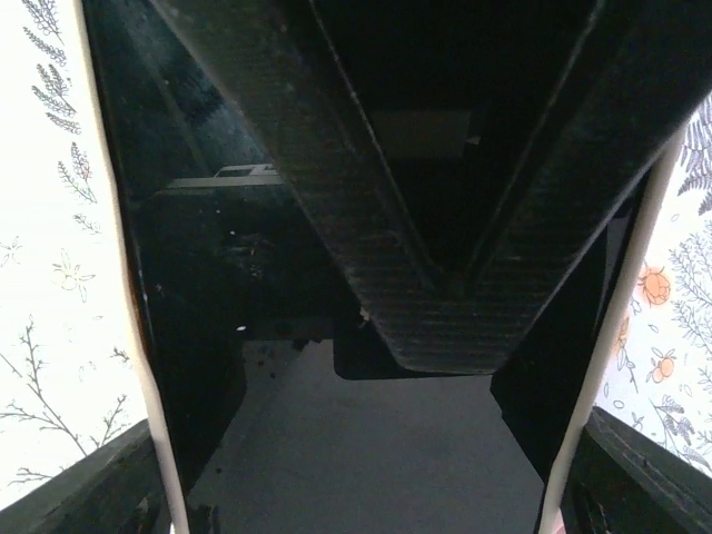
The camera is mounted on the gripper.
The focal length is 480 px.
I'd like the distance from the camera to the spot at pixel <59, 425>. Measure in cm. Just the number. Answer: 16.3
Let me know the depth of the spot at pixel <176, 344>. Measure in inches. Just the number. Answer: 2.9
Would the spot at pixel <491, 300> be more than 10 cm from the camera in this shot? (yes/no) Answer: No.
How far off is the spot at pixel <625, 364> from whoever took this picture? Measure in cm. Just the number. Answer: 24.5
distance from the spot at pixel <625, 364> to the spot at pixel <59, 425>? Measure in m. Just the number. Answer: 0.256
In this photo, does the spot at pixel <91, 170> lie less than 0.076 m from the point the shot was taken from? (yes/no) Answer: No.
